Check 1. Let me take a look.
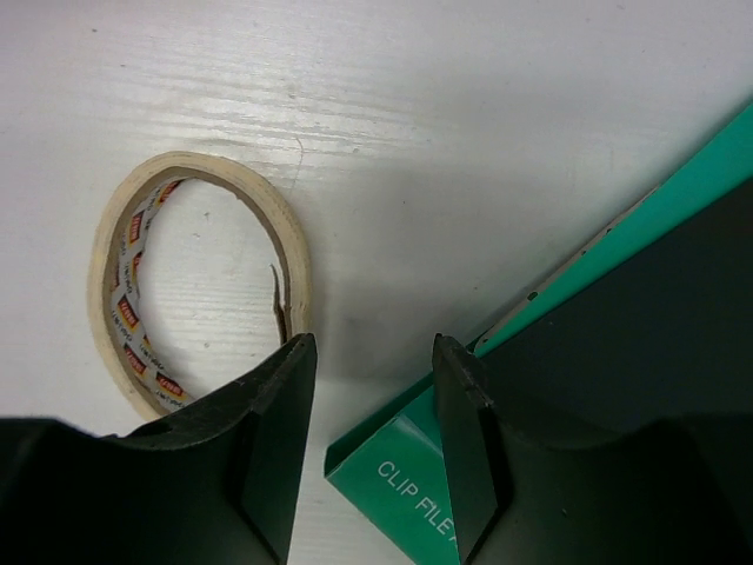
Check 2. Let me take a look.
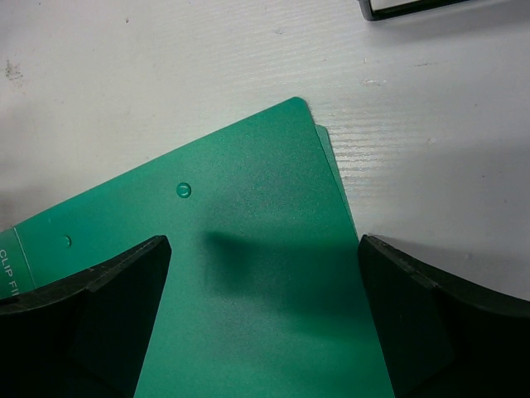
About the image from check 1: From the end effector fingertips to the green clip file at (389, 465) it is 52 mm.
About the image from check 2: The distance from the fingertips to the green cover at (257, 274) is 17 mm.
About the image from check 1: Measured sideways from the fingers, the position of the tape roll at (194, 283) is 66 mm left.
